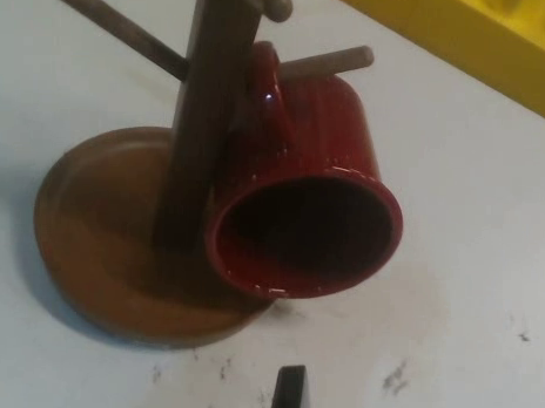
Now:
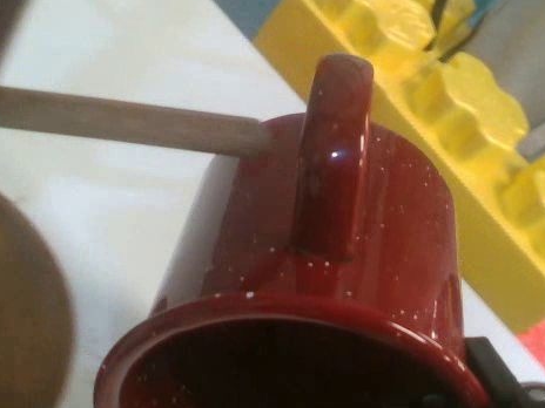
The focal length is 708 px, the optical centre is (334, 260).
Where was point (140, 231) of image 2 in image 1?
hidden
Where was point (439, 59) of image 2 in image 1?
out of view
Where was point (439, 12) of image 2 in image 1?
out of view
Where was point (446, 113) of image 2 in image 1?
out of view
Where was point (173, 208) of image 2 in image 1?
hidden
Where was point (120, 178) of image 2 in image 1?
hidden
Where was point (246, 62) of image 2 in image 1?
[316, 2]
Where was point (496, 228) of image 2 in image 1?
out of view
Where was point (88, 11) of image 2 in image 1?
hidden
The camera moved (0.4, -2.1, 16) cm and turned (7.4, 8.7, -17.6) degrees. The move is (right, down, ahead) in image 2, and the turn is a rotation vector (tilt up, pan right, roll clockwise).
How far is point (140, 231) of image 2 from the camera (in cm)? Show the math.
Same point in image 1: hidden, so can't triangulate
Depth by eye ≈ 33.0 cm
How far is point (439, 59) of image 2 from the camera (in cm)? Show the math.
Same point in image 1: out of view, so can't triangulate
Depth by eye ≈ 84.1 cm
